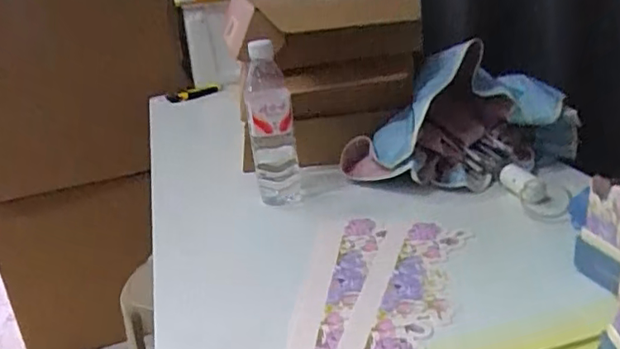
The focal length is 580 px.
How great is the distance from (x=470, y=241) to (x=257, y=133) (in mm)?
322

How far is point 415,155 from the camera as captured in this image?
0.78 m

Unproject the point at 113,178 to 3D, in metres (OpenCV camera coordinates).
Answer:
(-0.470, 0.009, 1.386)

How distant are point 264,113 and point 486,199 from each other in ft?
1.03

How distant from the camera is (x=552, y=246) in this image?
24.38 inches

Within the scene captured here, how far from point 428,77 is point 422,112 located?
67 millimetres

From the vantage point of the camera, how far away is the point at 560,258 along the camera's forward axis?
597 mm

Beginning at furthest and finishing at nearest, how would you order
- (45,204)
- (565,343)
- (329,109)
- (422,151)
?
1. (45,204)
2. (329,109)
3. (422,151)
4. (565,343)

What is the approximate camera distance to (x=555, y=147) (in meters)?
0.85

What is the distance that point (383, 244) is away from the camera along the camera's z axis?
26.90 inches

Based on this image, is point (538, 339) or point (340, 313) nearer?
point (538, 339)

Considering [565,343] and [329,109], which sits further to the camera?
[329,109]

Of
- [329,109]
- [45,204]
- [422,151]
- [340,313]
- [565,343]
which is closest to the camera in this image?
[565,343]

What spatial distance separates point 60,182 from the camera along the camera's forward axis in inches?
55.70

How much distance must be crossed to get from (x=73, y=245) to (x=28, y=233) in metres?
0.11

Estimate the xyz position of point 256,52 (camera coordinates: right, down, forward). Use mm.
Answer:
(-72, -165, 783)

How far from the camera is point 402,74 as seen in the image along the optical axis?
2.818 ft

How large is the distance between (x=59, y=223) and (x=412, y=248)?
1077 millimetres

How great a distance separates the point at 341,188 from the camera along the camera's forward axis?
2.796 ft

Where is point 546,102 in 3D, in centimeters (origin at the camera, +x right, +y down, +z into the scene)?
(33.2, -10.1, 81.2)

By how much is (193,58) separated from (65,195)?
0.54 m

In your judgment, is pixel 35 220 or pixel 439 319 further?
pixel 35 220

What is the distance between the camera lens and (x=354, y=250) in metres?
0.68
